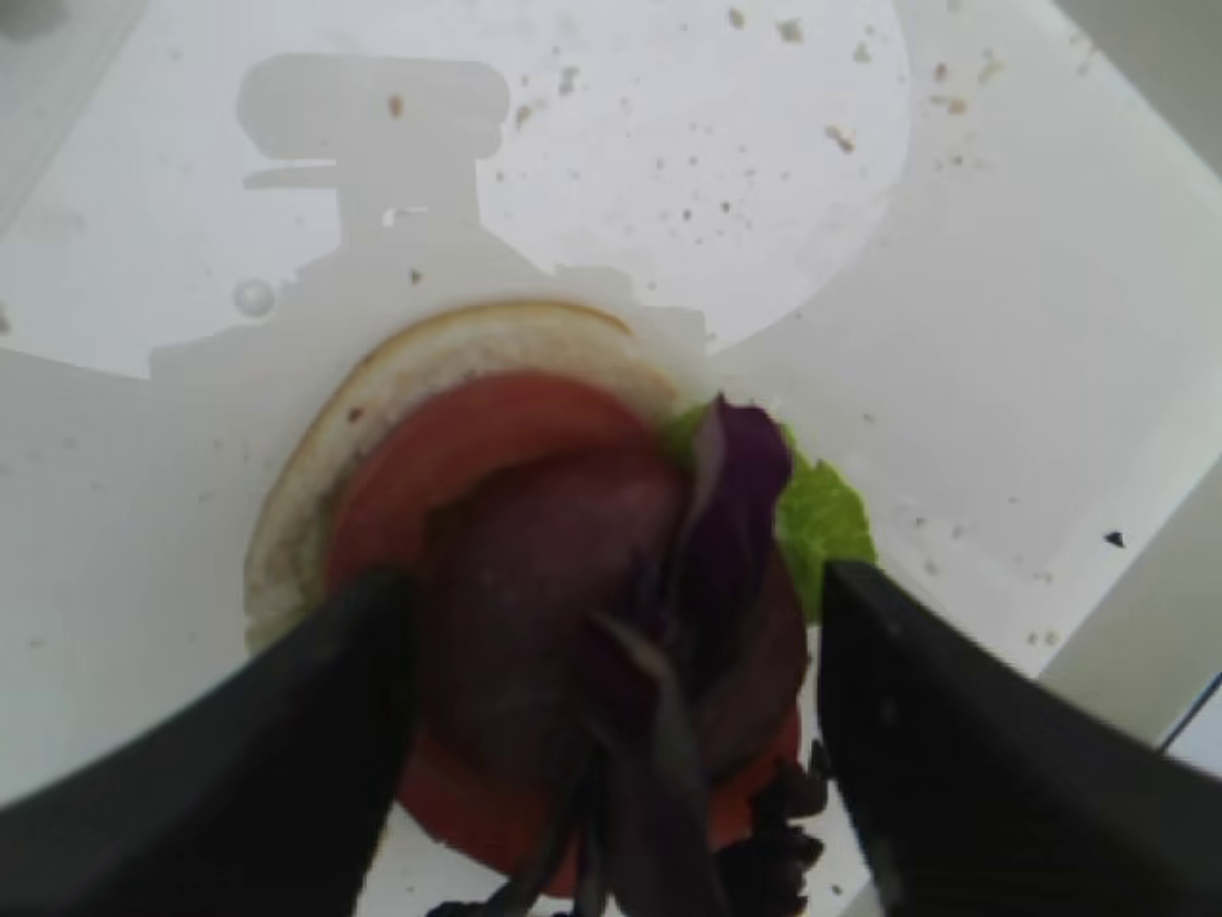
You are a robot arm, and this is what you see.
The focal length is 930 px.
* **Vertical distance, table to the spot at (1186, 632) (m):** 0.015
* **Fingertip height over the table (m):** 0.047
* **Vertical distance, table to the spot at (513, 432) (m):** 0.023
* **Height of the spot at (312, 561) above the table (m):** 0.016
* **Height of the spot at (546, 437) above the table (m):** 0.024
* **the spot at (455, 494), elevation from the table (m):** 0.026
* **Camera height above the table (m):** 0.152
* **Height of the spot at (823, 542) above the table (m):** 0.017
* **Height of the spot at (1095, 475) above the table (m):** 0.000
